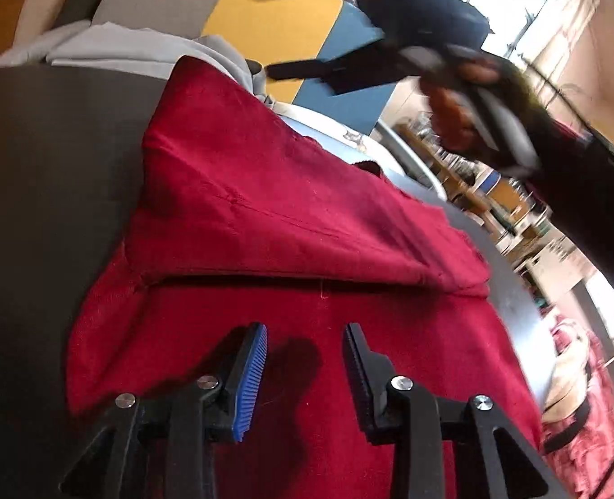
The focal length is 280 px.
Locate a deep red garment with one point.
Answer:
(292,221)

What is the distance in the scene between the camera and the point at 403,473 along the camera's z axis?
43 millimetres

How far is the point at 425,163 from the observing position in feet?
4.406

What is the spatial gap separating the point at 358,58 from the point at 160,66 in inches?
19.73

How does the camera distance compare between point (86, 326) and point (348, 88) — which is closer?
point (86, 326)

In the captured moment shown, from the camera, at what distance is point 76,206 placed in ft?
0.407

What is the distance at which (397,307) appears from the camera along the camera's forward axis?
0.650 ft

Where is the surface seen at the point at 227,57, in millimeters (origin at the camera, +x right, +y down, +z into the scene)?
(-213, -523, 603)

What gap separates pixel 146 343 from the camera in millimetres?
98

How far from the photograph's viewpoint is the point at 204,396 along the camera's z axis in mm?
66

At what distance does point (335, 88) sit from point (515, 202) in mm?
2369

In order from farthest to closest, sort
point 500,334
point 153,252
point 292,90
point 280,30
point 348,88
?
point 292,90, point 280,30, point 500,334, point 348,88, point 153,252

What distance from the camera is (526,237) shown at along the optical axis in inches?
86.83

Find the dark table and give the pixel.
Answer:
(30, 194)

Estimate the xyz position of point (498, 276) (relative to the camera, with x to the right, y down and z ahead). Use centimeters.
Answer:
(44.8, 6.2, 53.7)

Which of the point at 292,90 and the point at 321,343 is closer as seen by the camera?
the point at 321,343

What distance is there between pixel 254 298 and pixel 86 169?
0.151 meters

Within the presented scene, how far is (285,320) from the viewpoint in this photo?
0.479ft

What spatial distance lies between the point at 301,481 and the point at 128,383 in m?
0.082
